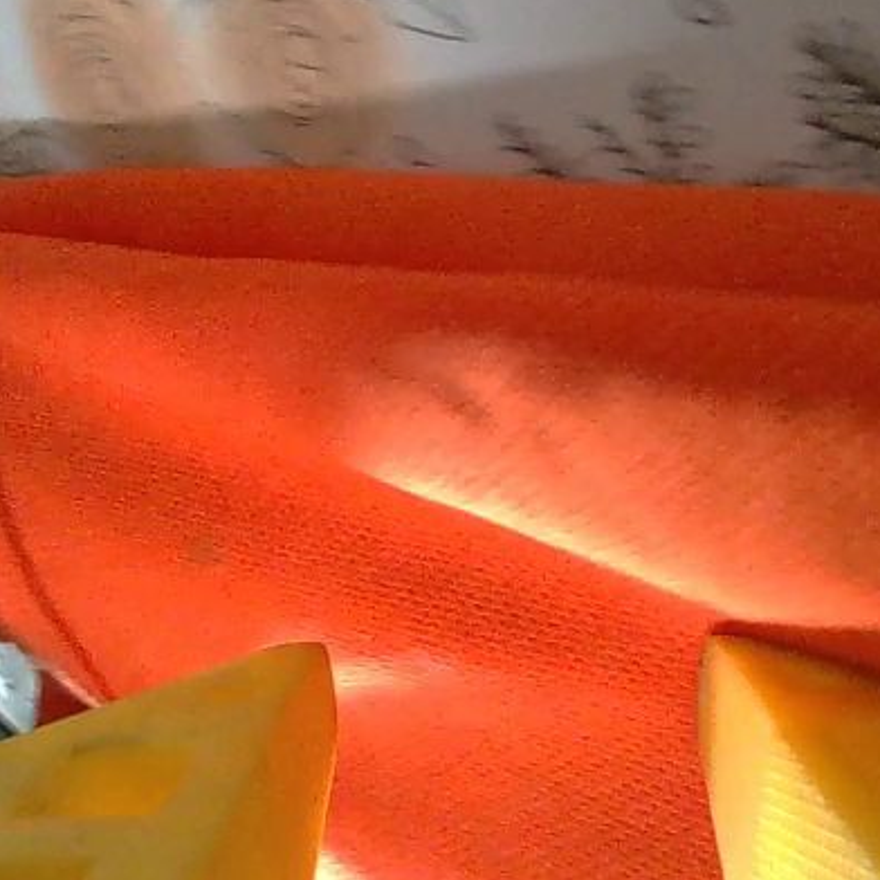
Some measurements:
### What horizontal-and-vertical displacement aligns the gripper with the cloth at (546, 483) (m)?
right by 0.003; up by 0.023

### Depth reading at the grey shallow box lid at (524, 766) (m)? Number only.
no grey shallow box lid in view

